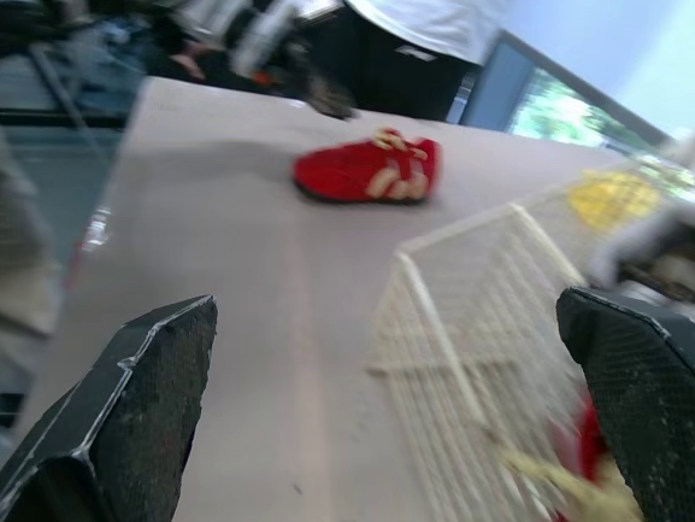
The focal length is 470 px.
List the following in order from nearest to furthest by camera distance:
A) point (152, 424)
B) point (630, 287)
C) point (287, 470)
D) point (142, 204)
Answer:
point (152, 424) → point (630, 287) → point (287, 470) → point (142, 204)

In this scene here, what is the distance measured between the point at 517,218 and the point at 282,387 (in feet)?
0.586

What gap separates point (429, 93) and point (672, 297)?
81.6 centimetres

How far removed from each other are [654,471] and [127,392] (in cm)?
8.0

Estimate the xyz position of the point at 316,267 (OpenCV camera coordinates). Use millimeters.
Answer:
(-27, 5, 401)

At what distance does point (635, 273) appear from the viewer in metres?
0.193

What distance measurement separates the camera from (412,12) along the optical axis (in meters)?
0.847

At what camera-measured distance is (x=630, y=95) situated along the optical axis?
0.994 m

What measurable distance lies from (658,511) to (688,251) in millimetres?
146

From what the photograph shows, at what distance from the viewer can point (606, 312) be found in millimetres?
84

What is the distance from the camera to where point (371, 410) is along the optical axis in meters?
0.305

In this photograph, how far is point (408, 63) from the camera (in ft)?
2.916

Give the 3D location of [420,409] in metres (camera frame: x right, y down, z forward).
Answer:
(0.049, 0.099, 0.312)

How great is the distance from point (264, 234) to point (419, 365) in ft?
0.592

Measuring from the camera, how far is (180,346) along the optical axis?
0.270ft

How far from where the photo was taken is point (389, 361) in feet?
1.108

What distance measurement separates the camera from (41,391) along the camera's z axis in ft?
0.886

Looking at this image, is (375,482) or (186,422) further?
(375,482)

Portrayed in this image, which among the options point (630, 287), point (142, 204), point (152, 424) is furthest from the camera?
point (142, 204)

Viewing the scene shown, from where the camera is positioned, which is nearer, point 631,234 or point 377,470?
point 631,234

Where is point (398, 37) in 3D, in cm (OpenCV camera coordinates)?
(9.4, -41.7, 86.9)

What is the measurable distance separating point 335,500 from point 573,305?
0.692 feet
